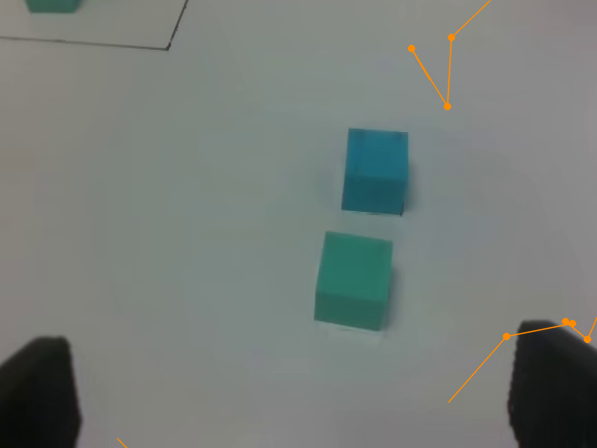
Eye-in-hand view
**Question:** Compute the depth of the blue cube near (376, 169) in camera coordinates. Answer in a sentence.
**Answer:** From the viewpoint of this photo, the blue cube near (376, 169) is 404 mm away.

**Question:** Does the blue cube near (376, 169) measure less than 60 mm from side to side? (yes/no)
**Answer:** yes

